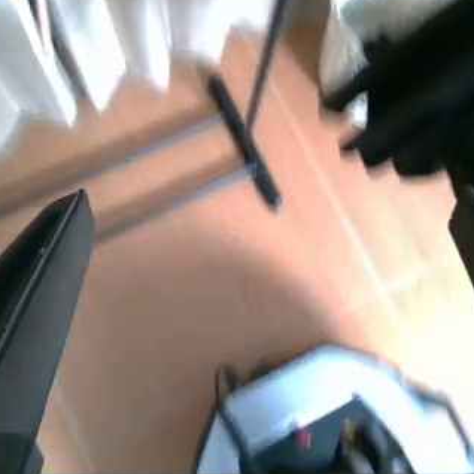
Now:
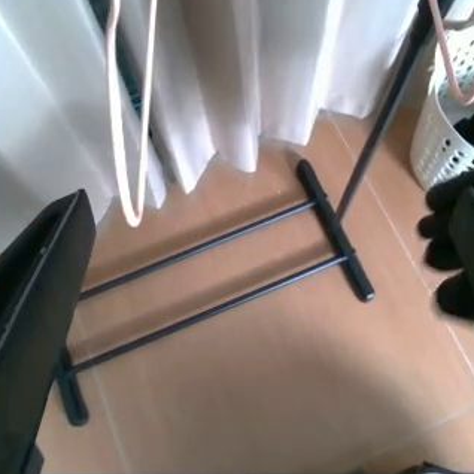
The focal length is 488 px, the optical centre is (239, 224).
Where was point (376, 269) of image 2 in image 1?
[285, 178]
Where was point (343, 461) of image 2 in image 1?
[255, 351]
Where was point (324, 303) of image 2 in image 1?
[236, 210]
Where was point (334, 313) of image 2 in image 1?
[246, 221]
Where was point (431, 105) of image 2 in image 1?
[333, 18]
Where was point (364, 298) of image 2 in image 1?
[273, 203]
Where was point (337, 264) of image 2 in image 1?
[247, 172]
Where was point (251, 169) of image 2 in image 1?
[163, 83]
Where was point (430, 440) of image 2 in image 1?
[332, 329]
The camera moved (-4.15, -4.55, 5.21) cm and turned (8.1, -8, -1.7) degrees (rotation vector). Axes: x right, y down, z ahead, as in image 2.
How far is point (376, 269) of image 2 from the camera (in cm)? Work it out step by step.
Match in image 1: (285, 178)
Lens distortion: small
With the camera's turn undone = (285, 178) rotated by (-8.1, 8, 1.7) degrees = (355, 249)
Disparity in x = 355 - 376 = -21 px
Pixels from centre = 355 - 239 = 116 px
Depth = (focal length · move right - pixels from centre · move ahead) / disparity = (488 · (-4.15) - 116 · 5.21) / (-21) = (-2025.2 - 604.36) / (-21) = -2629.56 / (-21) = 125.2 cm
